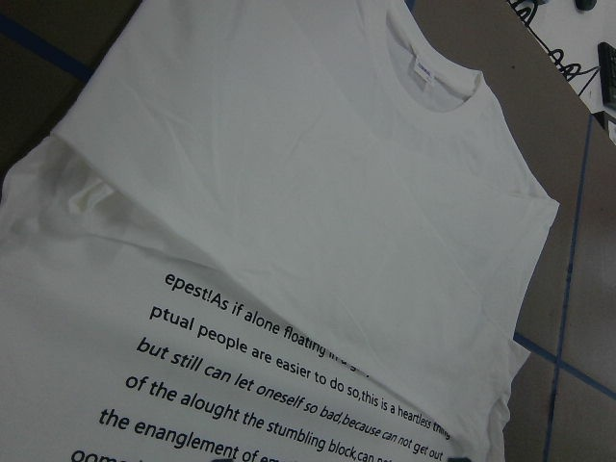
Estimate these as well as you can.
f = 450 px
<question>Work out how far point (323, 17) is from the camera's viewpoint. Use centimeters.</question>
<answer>Estimated at 38.5 cm.</answer>
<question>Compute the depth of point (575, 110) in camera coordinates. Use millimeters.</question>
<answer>Its depth is about 674 mm.</answer>
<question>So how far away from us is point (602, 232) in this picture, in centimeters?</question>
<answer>Roughly 69.3 cm.</answer>
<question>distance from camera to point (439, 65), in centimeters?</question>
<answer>I'd say 47.7 cm.</answer>
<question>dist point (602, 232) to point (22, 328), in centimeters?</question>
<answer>It's about 76.1 cm.</answer>
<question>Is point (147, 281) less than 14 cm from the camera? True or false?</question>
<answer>false</answer>
